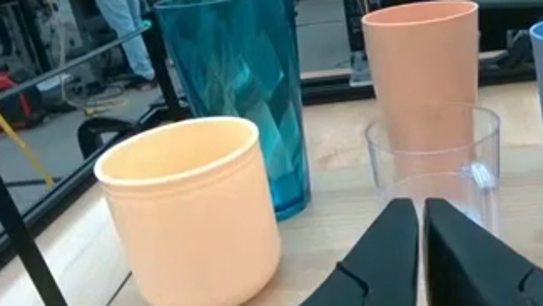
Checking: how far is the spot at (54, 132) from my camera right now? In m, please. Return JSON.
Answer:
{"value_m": 4.229}
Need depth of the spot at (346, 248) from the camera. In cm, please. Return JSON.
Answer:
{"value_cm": 35.0}
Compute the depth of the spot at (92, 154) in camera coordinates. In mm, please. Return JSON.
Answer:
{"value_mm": 708}
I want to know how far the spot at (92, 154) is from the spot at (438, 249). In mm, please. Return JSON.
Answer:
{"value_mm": 668}
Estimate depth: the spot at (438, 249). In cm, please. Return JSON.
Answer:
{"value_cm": 8.5}
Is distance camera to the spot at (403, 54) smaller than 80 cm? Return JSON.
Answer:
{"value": true}
